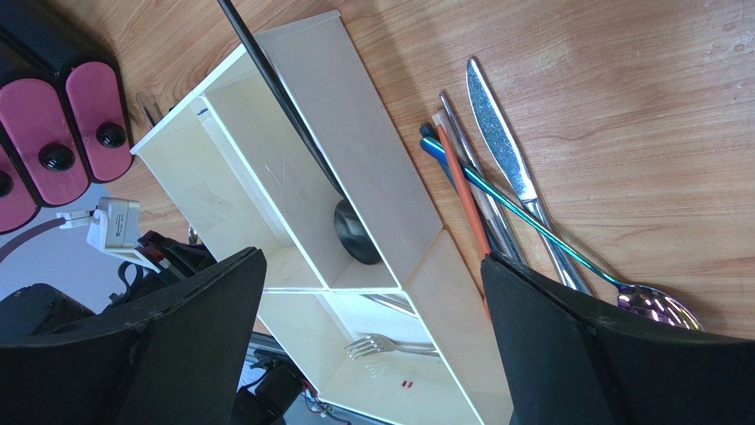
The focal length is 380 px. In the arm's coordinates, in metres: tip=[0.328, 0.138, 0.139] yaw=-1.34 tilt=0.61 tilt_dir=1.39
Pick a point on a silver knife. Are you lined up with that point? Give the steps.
Silver knife: pixel (501, 142)
Going straight down, the gripper lands at: (480, 135)
Error right in the picture ≈ 0.013 m
Error up in the picture ≈ -0.001 m
Picture right, in the arm's axes = (cos(yaw), sin(yaw)) = (cos(-1.34), sin(-1.34)) = (0.229, -0.973)
Picture up, in the arm's axes = (-sin(yaw), cos(yaw)) = (0.973, 0.229)
Move = error right × picture right + error up × picture up = 0.013 × (0.229, -0.973) + (-0.001) × (0.973, 0.229) = (0.002, -0.013) m
Goal = tip + move = (0.328, 0.138) + (0.002, -0.013) = (0.330, 0.125) m
Distance to move = √(0.002² + (-0.013)²) = 0.013 m
Lined up (within 0.02 m)? 0.013 < 0.02, so yes
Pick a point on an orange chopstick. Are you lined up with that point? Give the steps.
Orange chopstick: pixel (461, 186)
Going straight down, the gripper lands at: (480, 135)
Error right in the picture ≈ -0.003 m
Error up in the picture ≈ -0.032 m
Picture right, in the arm's axes = (cos(yaw), sin(yaw)) = (cos(-1.34), sin(-1.34)) = (0.229, -0.973)
Picture up, in the arm's axes = (-sin(yaw), cos(yaw)) = (0.973, 0.229)
Move = error right × picture right + error up × picture up = -0.003 × (0.229, -0.973) + (-0.032) × (0.973, 0.229) = (-0.032, -0.004) m
Goal = tip + move = (0.328, 0.138) + (-0.032, -0.004) = (0.296, 0.134) m
Distance to move = √((-0.032)² + (-0.004)²) = 0.032 m
Lined up (within 0.02 m)? 0.032 ≥ 0.02, so no
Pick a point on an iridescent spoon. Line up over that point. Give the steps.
Iridescent spoon: pixel (651, 301)
Going straight down, the gripper lands at: (480, 135)
Error right in the picture ≈ 0.118 m
Error up in the picture ≈ -0.074 m
Picture right, in the arm's axes = (cos(yaw), sin(yaw)) = (cos(-1.34), sin(-1.34)) = (0.229, -0.973)
Picture up, in the arm's axes = (-sin(yaw), cos(yaw)) = (0.973, 0.229)
Move = error right × picture right + error up × picture up = 0.118 × (0.229, -0.973) + (-0.074) × (0.973, 0.229) = (-0.045, -0.132) m
Goal = tip + move = (0.328, 0.138) + (-0.045, -0.132) = (0.283, 0.006) m
Distance to move = √((-0.045)² + (-0.132)²) = 0.139 m
Already lined up (within 0.02 m)? 0.139 ≥ 0.02, so no
